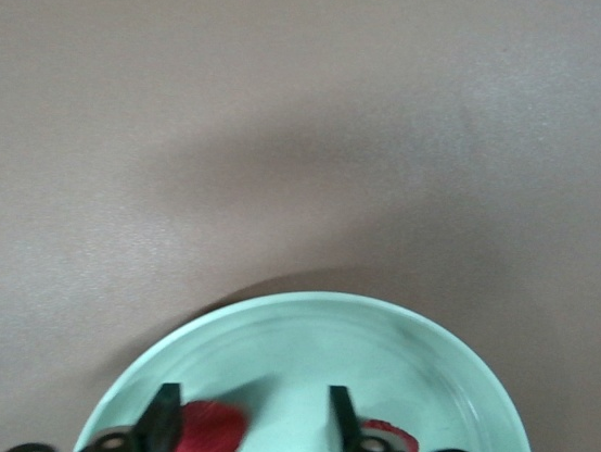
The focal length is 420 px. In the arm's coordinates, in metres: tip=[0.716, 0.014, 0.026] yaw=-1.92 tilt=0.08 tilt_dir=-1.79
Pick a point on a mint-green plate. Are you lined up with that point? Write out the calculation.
Mint-green plate: at (269, 354)
Where the gripper would land: (254, 397)
Offset right in the picture ≈ 0.007 m
Offset up in the picture ≈ 0.021 m
Picture right, in the arm's axes = (cos(yaw), sin(yaw)) = (cos(-1.92), sin(-1.92)) = (-0.342, -0.940)
Picture up, in the arm's axes = (-sin(yaw), cos(yaw)) = (0.940, -0.342)
Move = offset right × picture right + offset up × picture up = 0.007 × (-0.342, -0.940) + 0.021 × (0.940, -0.342) = (0.017, -0.014) m
Target = tip + move = (0.716, 0.014) + (0.017, -0.014) = (0.733, 0.000) m
Distance to move = √(0.017² + (-0.014)²) = 0.022 m
Lined up (within 0.02 m)? 0.022 ≥ 0.02, so no
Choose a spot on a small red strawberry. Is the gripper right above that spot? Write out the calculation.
Small red strawberry: at (214, 428)
Where the gripper would land: (254, 397)
Offset right in the picture ≈ -0.016 m
Offset up in the picture ≈ -0.003 m
Picture right, in the arm's axes = (cos(yaw), sin(yaw)) = (cos(-1.92), sin(-1.92)) = (-0.342, -0.940)
Picture up, in the arm's axes = (-sin(yaw), cos(yaw)) = (0.940, -0.342)
Move = offset right × picture right + offset up × picture up = -0.016 × (-0.342, -0.940) + (-0.003) × (0.940, -0.342) = (0.003, 0.016) m
Target = tip + move = (0.716, 0.014) + (0.003, 0.016) = (0.719, 0.030) m
Distance to move = √(0.003² + 0.016²) = 0.016 m
Lined up (within 0.02 m)? 0.016 < 0.02, so yes
